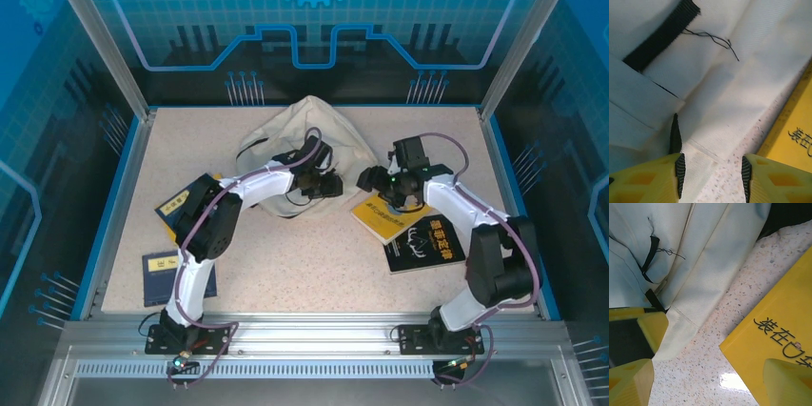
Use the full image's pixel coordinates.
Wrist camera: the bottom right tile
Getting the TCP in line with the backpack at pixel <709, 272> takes 0.002 m to the right and 0.023 m up.
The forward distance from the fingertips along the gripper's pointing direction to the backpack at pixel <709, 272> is 0.106 m.
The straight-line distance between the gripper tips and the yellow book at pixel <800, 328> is 0.088 m.
